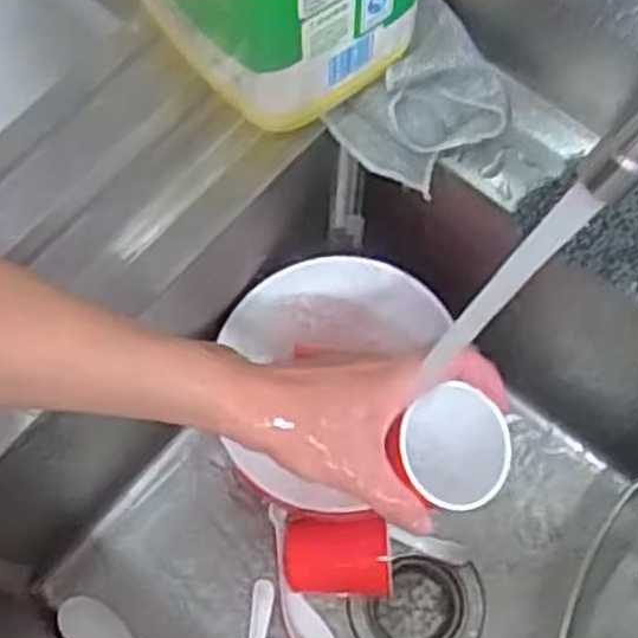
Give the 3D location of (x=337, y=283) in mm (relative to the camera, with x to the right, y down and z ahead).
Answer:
(15, -28, 738)

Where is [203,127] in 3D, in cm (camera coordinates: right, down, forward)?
(-8.0, -13.2, 63.1)

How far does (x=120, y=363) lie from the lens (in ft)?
1.39

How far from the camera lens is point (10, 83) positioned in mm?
809

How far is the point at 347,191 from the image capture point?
0.75m

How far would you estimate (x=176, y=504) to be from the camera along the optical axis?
786 mm

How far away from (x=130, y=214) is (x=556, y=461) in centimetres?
42.9

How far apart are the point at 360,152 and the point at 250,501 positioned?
32.1cm

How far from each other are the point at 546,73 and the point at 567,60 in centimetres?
2.2

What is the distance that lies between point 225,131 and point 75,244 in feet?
0.42

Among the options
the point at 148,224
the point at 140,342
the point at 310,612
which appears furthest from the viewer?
the point at 310,612

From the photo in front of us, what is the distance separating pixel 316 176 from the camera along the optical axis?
73.0 cm

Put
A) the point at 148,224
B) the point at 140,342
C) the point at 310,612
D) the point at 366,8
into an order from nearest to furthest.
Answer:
1. the point at 140,342
2. the point at 366,8
3. the point at 148,224
4. the point at 310,612

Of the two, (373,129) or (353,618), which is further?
(353,618)

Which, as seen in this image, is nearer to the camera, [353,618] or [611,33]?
[611,33]

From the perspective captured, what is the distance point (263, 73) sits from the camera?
0.55 metres

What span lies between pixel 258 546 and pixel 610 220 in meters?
0.40

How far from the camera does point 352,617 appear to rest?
0.75 meters

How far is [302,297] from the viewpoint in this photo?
74.3 centimetres

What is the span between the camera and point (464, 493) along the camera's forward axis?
0.51 meters

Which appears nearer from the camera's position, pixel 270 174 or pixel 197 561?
pixel 270 174

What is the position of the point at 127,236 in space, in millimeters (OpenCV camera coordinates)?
(-125, -54, 599)

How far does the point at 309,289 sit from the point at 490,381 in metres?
0.27
